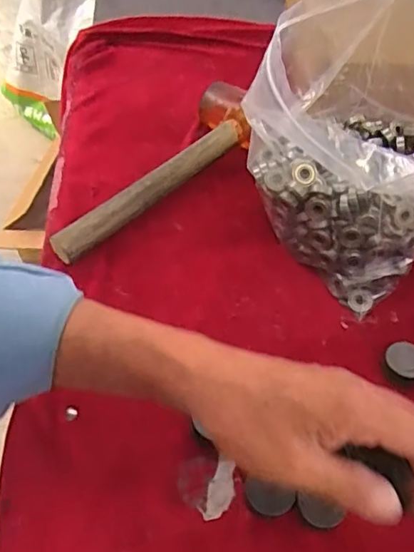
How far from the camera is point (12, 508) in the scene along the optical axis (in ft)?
1.224

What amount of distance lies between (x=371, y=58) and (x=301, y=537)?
0.379 meters

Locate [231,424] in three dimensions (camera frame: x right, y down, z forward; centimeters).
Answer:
(1.2, 7.3, 28.4)

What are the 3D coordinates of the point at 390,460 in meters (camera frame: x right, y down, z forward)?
(0.096, 0.096, 0.296)

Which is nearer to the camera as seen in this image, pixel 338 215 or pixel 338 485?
pixel 338 485

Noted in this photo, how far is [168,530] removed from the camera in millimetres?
370

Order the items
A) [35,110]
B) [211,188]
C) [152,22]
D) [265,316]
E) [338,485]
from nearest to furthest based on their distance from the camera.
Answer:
[338,485] → [265,316] → [211,188] → [152,22] → [35,110]

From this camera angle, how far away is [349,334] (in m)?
0.475

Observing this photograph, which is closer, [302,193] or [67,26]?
[302,193]

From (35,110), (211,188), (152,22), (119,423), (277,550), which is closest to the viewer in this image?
(277,550)

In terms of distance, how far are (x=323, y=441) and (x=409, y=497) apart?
0.193 feet

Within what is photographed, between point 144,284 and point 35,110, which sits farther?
point 35,110

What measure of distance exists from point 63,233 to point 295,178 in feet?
0.672

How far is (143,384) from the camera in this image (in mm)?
308

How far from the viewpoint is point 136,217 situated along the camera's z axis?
0.522 meters

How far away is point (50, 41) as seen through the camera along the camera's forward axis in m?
1.548

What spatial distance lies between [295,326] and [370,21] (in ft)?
0.854

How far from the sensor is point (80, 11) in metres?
1.470

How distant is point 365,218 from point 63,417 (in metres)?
0.277

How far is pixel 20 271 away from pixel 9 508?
15.3cm

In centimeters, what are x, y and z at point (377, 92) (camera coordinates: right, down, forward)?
(15.5, -16.7, 49.4)

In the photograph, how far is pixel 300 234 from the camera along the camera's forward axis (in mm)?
476

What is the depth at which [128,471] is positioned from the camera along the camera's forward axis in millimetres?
396
